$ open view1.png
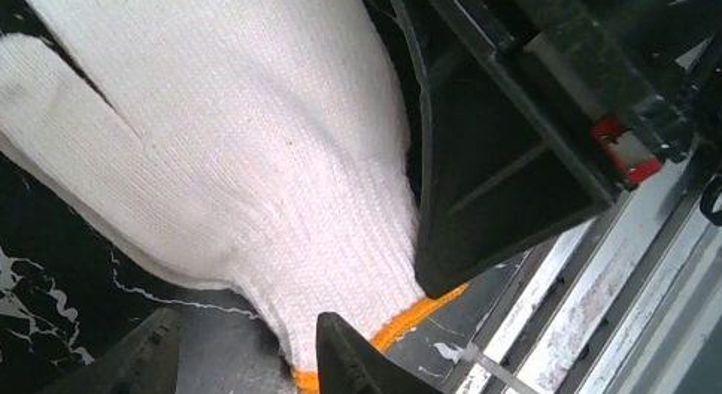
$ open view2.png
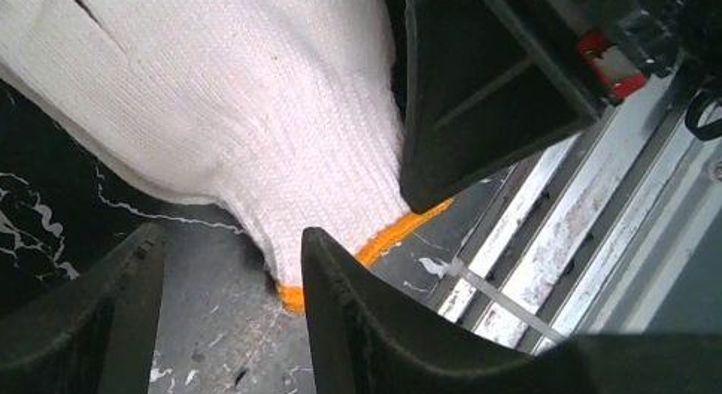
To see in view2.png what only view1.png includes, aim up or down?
up

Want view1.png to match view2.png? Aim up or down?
down

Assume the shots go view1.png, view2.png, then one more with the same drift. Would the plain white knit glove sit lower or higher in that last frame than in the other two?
higher

